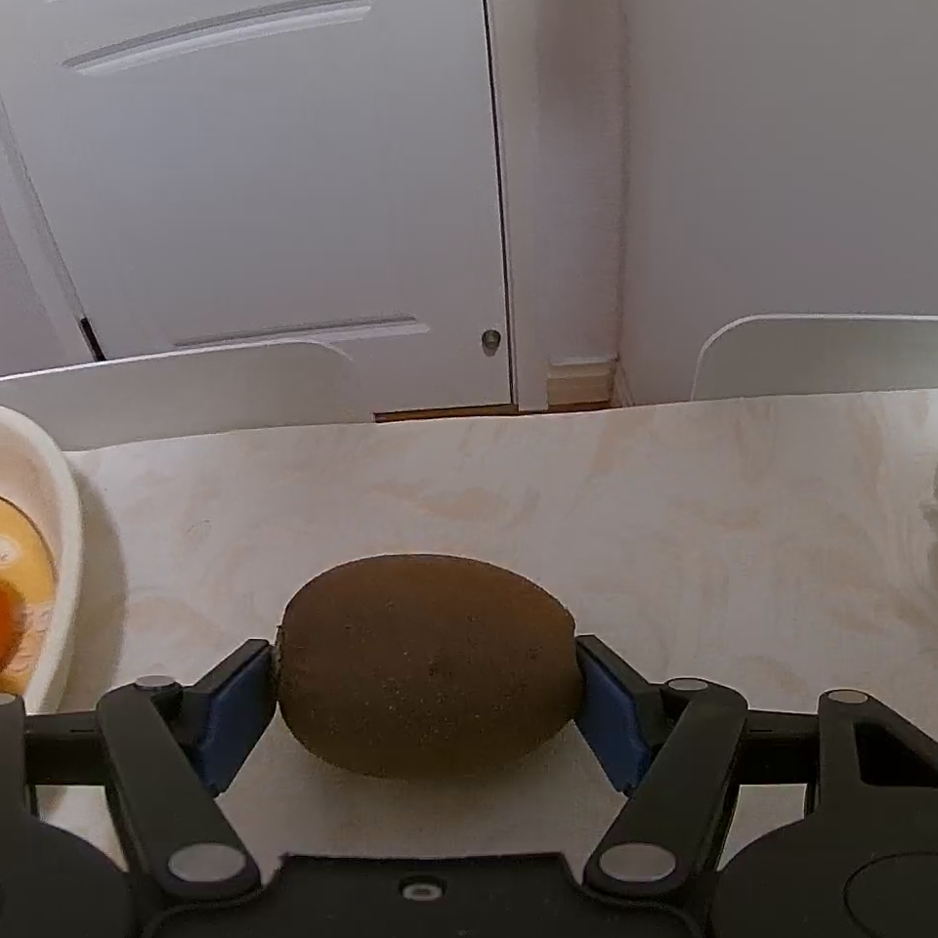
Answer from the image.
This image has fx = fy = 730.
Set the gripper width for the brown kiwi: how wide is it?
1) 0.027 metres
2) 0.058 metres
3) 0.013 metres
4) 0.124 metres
2) 0.058 metres
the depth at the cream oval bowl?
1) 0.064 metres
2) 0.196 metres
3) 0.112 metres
2) 0.196 metres
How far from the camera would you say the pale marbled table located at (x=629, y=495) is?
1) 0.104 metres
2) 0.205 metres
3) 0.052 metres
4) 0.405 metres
2) 0.205 metres
